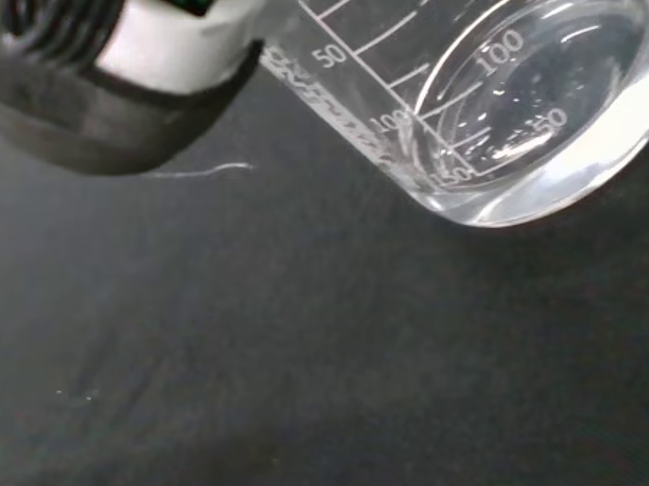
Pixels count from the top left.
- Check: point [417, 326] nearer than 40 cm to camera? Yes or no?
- Yes.
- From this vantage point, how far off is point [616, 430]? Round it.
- Roughly 14 cm.
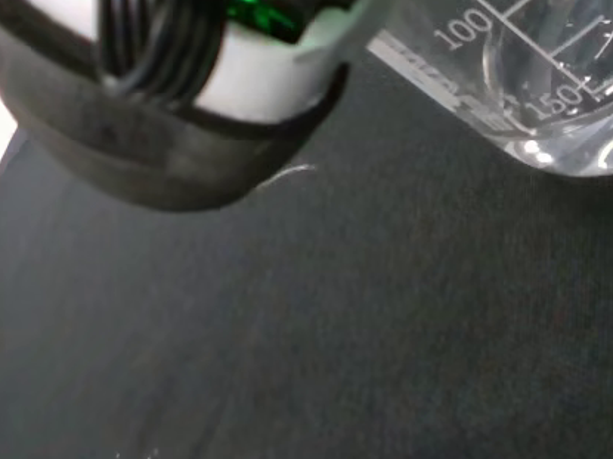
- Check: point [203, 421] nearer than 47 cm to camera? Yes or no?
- Yes.
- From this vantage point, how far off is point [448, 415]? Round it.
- Roughly 14 cm.
